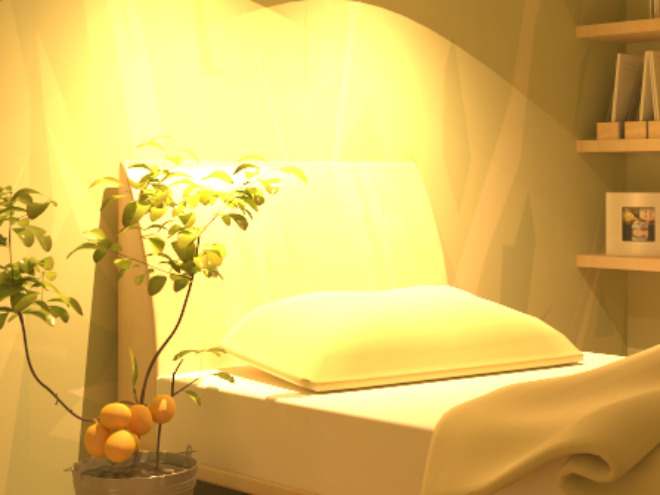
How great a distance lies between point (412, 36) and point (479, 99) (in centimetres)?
35

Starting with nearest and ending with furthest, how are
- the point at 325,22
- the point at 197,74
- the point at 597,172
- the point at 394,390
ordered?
the point at 394,390 → the point at 197,74 → the point at 325,22 → the point at 597,172

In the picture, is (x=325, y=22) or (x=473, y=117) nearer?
(x=325, y=22)

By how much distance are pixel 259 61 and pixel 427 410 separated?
4.26 feet

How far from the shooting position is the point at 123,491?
2685mm

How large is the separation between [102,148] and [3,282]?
764 millimetres

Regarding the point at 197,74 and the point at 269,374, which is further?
the point at 197,74

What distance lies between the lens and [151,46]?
334 centimetres

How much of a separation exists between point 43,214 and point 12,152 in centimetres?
17

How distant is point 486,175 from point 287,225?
967 mm

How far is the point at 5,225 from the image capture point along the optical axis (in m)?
3.10

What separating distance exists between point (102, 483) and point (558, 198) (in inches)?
88.6

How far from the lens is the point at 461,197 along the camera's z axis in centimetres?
413

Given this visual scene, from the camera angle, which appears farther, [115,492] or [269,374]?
[269,374]

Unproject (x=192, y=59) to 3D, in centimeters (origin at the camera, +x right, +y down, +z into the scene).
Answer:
(-36, -49, 343)

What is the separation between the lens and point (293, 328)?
306 centimetres

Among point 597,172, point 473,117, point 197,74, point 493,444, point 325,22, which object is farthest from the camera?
point 597,172

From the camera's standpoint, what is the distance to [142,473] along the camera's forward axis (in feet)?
9.04

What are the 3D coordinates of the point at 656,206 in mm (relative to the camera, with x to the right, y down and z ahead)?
(1114, -140, 4410)

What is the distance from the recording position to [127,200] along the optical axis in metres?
3.22

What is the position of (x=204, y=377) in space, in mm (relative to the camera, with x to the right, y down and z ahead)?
(-290, 300, 3111)

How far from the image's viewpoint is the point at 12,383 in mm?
3134

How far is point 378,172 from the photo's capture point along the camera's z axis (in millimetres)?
3788
